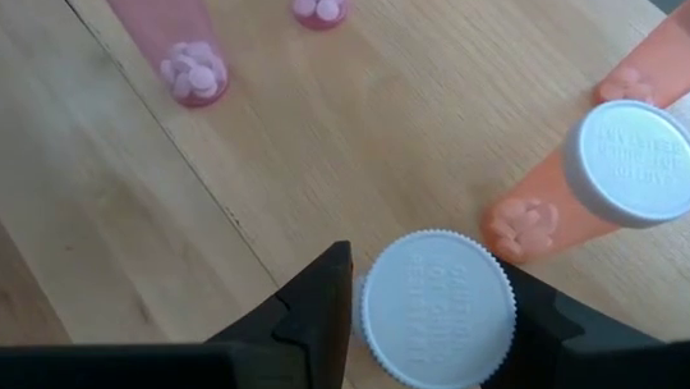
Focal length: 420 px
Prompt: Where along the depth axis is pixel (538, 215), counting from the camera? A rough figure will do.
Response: Roughly 4 in

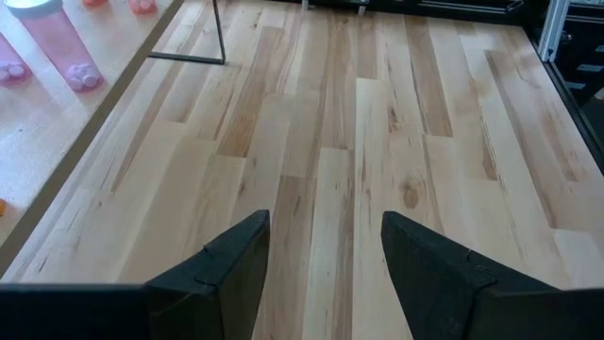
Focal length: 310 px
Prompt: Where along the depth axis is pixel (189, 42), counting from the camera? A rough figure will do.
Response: Roughly 20 in

